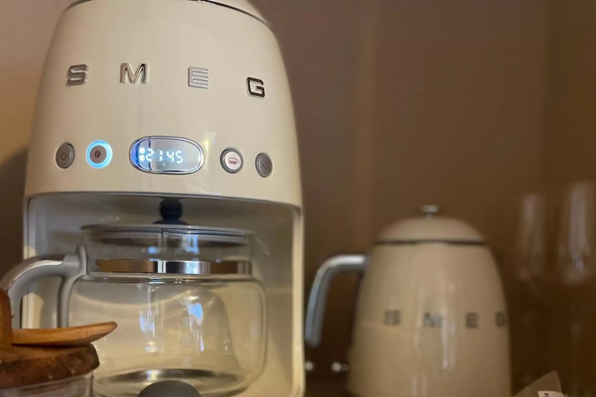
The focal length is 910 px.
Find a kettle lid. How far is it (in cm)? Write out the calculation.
Pixel: (430, 229)
Edges: (384, 230), (480, 234)
Apparent size = sqrt((480 - 384)^2 + (234 - 230)^2) = 96 px
Physical size: about 9.9 cm
Depth = focal length * physical size / apparent size = 910 * 9.9 / 96 = 93.8 cm
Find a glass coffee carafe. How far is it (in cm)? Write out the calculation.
Pixel: (160, 308)
Edges: (15, 268), (265, 336)
Apparent size = sqrt((265 - 15)^2 + (336 - 268)^2) = 259 px
Physical size: about 24.4 cm
Depth = focal length * physical size / apparent size = 910 * 24.4 / 259 = 85.7 cm
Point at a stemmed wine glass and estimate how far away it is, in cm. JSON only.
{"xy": [564, 278], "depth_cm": 103.9}
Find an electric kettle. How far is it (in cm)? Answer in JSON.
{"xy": [423, 322], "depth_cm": 91.8}
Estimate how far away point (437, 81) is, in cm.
115.1
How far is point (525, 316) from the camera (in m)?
1.127
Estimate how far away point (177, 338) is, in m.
0.870
